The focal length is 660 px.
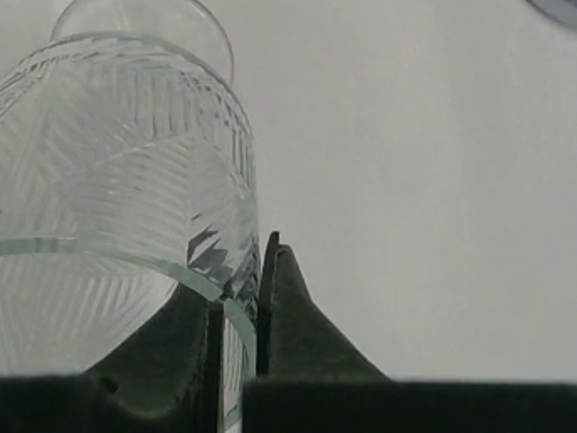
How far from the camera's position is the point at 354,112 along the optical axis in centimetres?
27.4

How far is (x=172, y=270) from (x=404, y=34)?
0.663 ft

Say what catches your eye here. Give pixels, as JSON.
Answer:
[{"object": "glass wall", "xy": [96, 201]}]

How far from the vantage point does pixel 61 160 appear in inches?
4.51

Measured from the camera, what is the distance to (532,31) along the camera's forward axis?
30.2 centimetres

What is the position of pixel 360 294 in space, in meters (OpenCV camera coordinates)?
(0.031, 0.033, 0.286)

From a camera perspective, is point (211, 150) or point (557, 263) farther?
point (557, 263)

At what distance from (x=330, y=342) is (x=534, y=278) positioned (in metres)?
0.26

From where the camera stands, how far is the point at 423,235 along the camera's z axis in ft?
0.96

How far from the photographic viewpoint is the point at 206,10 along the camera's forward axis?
0.25 metres

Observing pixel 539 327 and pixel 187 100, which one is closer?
pixel 187 100

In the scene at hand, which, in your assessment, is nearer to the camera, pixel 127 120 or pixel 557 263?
pixel 127 120

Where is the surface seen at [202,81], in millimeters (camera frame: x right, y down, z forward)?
(-20, -31, 150)

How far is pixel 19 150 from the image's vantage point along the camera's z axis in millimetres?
118

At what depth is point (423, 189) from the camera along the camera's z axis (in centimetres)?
29.1

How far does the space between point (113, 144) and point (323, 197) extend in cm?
16.1

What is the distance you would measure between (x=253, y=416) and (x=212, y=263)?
8.1 centimetres

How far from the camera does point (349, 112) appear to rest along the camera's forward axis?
0.27 m
